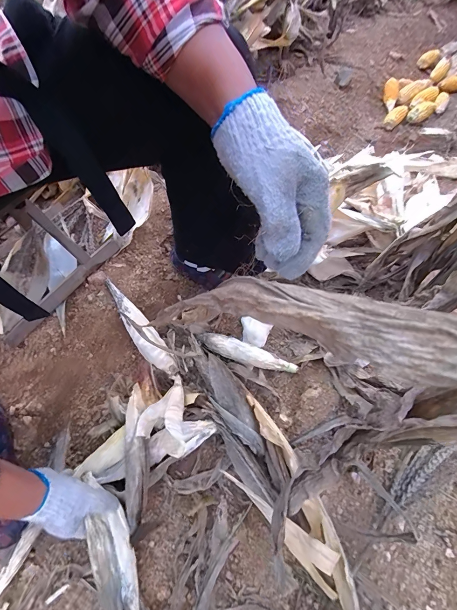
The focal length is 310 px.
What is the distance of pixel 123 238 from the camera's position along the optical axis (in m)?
0.684

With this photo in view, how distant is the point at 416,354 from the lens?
97mm

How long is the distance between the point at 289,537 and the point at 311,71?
4.263 ft

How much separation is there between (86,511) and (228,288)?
0.430 metres

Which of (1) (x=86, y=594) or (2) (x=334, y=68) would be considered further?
(2) (x=334, y=68)

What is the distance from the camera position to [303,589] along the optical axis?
1.458ft

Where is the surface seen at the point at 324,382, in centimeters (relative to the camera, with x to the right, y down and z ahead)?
(17.4, 13.9, 57.4)

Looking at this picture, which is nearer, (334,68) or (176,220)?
(176,220)

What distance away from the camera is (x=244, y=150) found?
9.29 inches

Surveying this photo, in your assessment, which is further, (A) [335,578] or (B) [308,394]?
(B) [308,394]

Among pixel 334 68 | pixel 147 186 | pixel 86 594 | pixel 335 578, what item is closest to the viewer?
pixel 335 578

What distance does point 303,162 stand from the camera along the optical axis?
0.237 metres

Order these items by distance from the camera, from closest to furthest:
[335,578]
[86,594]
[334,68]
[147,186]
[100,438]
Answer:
[335,578], [86,594], [100,438], [147,186], [334,68]

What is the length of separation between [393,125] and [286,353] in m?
0.914

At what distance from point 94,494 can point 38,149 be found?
1.485 feet

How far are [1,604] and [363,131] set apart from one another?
1390 mm

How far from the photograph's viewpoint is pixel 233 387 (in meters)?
0.567

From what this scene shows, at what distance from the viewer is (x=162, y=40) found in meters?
0.238

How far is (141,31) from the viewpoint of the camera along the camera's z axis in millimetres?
242

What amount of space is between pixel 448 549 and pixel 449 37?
1.869m

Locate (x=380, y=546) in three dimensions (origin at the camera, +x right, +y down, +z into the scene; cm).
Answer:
(21.9, 34.7, 46.7)

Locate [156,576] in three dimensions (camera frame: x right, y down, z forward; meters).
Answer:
(-0.105, 0.392, 0.461)

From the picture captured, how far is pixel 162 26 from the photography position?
234 mm
